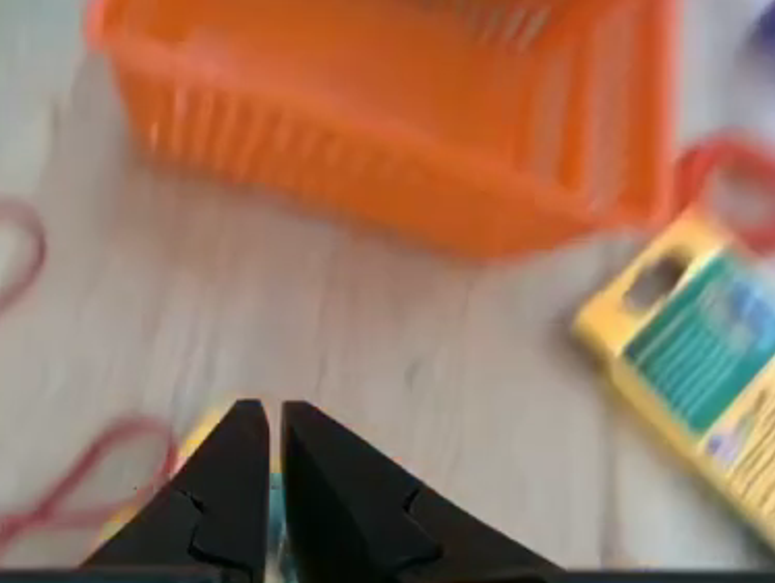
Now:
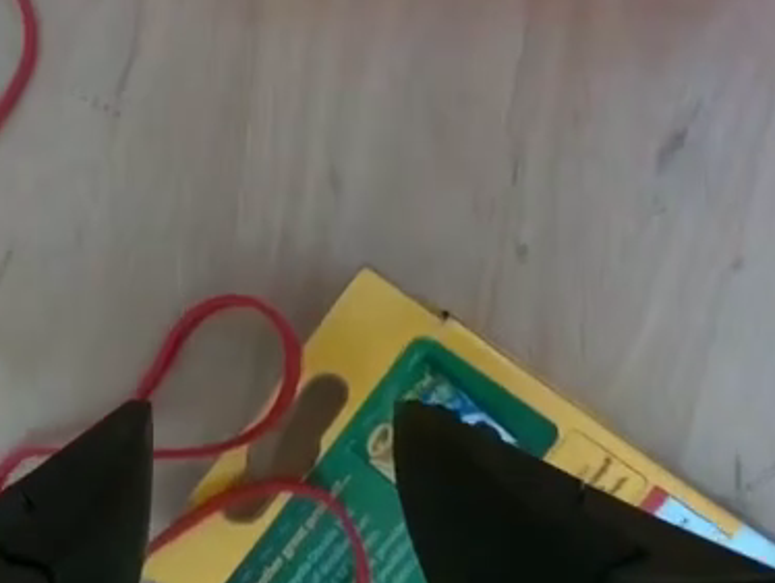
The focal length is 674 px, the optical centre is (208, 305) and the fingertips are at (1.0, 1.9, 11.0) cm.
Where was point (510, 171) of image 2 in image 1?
[317, 375]
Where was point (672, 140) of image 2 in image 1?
[412, 367]
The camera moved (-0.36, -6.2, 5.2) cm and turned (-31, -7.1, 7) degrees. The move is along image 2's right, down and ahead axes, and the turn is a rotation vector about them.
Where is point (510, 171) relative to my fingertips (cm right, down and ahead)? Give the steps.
Match in image 1: (317, 375)
Lens distortion: small
With the camera's turn undone = (317, 375) rotated by (31, 7.1, -7) degrees = (407, -36)
Disparity in y = -36 - 171 = -207 px
Pixels from centre = -36 - 305 = -341 px
Depth = (focal length · move down - pixels from centre · move ahead) / disparity = (674 · (-6.2) - (-341) · 5.2) / (-207) = (-4178.8 - (-1773.2)) / (-207) = -2405.6 / (-207) = 11.6 cm
Right of the camera = (x - centre x) · depth / focal length = (510 - 208) · 11.6 / 674 = 5.2 cm
Down from the camera = (y - centre y) · depth / focal length = (171 - 305) · 11.6 / 674 = -2.3 cm
From the fingertips = (right, down, depth) - fingertips = (5.2, -2.3, 11.6) - (1.0, 1.9, 11.0) = (4.2, -4.2, 0.6) cm
Between the fingers? no
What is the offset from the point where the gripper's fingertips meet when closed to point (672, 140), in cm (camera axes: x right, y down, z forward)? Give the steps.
Match in image 1: (412, 367)
Lens distortion: small
With the camera's turn undone = (412, 367) rotated by (31, 7.1, -7) degrees = (522, -65)
Disparity in y = -65 - 140 = -205 px
Pixels from centre = -65 - 305 = -370 px
Depth = (focal length · move down - pixels from centre · move ahead) / disparity = (674 · (-6.2) - (-370) · 5.2) / (-205) = (-4178.8 - (-1924)) / (-205) = -2254.8 / (-205) = 11.0 cm
Right of the camera = (x - centre x) · depth / focal length = (672 - 208) · 11.0 / 674 = 7.6 cm
Down from the camera = (y - centre y) · depth / focal length = (140 - 305) · 11.0 / 674 = -2.7 cm
From the fingertips = (right, down, depth) - fingertips = (7.6, -2.7, 11.0) - (1.0, 1.9, 11.0) = (6.6, -4.6, 0.0) cm
Between the fingers? no
